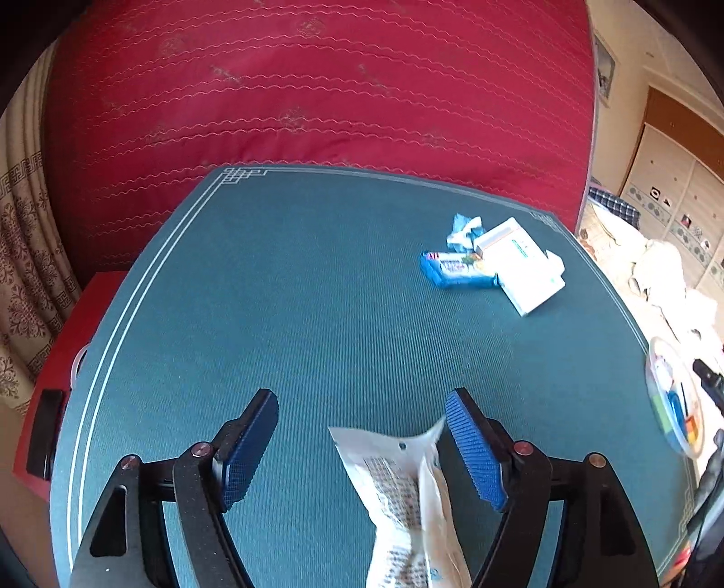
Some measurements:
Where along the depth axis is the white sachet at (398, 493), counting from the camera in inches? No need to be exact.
roughly 5 inches
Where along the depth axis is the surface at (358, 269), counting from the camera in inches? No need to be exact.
roughly 11 inches
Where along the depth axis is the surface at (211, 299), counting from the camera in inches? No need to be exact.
roughly 9 inches
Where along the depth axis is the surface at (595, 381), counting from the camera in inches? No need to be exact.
roughly 9 inches
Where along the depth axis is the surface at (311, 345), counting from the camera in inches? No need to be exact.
roughly 8 inches
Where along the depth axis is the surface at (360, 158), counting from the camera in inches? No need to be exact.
roughly 22 inches
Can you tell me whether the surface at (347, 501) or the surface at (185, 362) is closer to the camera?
the surface at (347, 501)
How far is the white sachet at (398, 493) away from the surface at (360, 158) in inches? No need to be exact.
roughly 24 inches
